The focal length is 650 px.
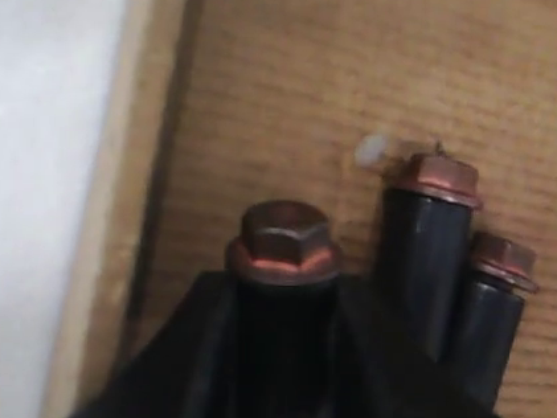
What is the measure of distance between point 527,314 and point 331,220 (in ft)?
0.209

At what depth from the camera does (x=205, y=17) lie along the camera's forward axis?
5.08 inches

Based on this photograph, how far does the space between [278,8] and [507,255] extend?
0.075 metres

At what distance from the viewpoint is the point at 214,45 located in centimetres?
13.0

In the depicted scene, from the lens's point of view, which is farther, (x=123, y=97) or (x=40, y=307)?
(x=40, y=307)

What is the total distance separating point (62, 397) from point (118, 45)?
0.208 feet

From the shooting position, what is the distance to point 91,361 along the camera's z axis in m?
0.091

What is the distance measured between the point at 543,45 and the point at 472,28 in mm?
23

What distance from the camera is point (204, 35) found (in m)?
0.129

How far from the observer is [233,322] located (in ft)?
0.350

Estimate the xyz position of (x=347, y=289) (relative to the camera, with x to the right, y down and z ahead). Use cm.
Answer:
(1.1, 1.3, 10.9)

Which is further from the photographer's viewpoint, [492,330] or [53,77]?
[492,330]

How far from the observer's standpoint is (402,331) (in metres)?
0.096

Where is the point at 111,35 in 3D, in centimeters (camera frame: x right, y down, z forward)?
(-3.2, -3.3, 12.2)

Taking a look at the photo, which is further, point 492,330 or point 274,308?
point 492,330

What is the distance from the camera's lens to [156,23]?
9.1cm

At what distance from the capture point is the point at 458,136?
0.520ft

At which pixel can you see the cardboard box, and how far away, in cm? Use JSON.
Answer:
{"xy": [291, 53], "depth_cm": 13.8}
